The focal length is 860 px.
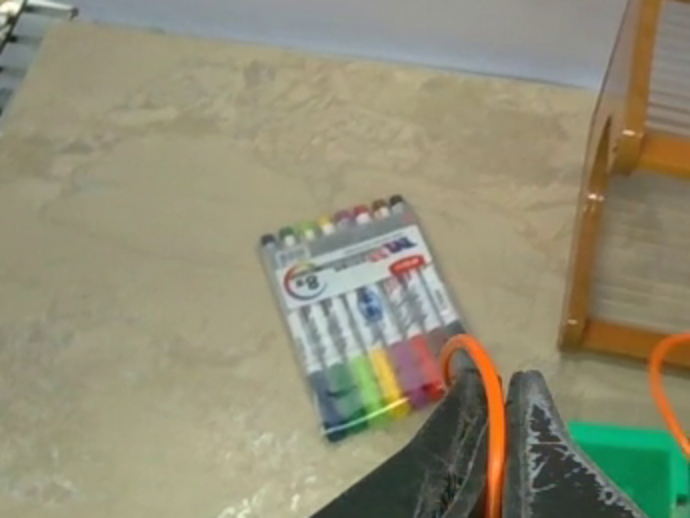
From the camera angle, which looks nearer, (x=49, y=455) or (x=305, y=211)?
(x=49, y=455)

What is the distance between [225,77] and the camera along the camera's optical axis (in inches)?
25.37

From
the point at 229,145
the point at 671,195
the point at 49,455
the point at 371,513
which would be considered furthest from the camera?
the point at 229,145

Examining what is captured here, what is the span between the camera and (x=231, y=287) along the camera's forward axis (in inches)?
22.10

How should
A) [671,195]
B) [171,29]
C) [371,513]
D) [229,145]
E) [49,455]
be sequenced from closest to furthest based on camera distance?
1. [371,513]
2. [49,455]
3. [671,195]
4. [229,145]
5. [171,29]

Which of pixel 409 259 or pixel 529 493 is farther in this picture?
pixel 409 259

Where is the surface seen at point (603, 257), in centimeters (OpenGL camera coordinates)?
(17.0, 0.1, -55.3)

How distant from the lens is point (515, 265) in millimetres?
555

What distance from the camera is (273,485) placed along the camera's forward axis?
50.0cm

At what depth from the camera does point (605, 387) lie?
20.10 inches

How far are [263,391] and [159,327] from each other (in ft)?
0.248

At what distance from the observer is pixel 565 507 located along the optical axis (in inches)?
3.24

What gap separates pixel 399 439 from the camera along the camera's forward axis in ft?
1.658

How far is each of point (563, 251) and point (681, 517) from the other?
21.1 cm

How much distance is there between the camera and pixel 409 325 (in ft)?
1.734

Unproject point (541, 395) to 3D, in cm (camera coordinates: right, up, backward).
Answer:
(2.9, -2.0, -12.4)

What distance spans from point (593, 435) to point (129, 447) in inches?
10.19

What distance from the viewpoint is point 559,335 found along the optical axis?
514 mm

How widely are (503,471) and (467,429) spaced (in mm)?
15

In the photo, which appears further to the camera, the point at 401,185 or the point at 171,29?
the point at 171,29

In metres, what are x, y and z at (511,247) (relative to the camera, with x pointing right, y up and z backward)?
(0.110, 0.008, -0.563)

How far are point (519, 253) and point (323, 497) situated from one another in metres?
0.195

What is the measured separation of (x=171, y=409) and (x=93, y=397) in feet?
0.145
